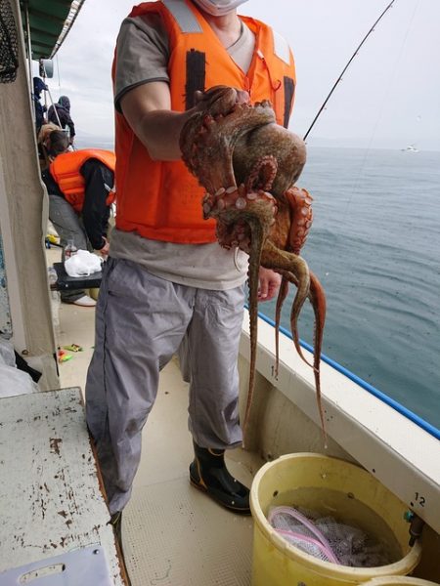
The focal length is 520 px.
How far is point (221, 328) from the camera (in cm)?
139.3
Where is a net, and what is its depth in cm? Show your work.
Location: (328, 538)
Opposite edges: (268, 515), (390, 562)
Span in the image = √((390 - 268)² + (562 - 515)²) = 131 px
Physical span ≈ 34.3 cm
Distance = focal length × physical span / span in the image = 520 × 34.3 / 131 = 136.2 cm
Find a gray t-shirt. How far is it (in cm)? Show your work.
Location: (159, 253)
Opposite edges: (150, 15), (189, 284)
Span in the image = √((189 - 150)² + (284 - 15)²) = 272 px
Physical span ≈ 66.0 cm
Distance = focal length × physical span / span in the image = 520 × 66.0 / 272 = 126.2 cm
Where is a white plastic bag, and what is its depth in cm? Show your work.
Location: (82, 264)
Opposite edges: (65, 267), (102, 260)
Span in the image = √((102 - 65)² + (267 - 260)²) = 38 px
Physical span ≈ 18.9 cm
Distance = focal length × physical span / span in the image = 520 × 18.9 / 38 = 258.6 cm
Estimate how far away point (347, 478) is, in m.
1.413
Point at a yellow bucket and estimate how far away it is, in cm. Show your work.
Location: (338, 498)
Opposite edges: (252, 512), (407, 529)
Span in the image = √((407 - 252)² + (529 - 512)²) = 156 px
Physical span ≈ 41.0 cm
Distance = focal length × physical span / span in the image = 520 × 41.0 / 156 = 136.7 cm
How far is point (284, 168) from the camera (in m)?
0.827
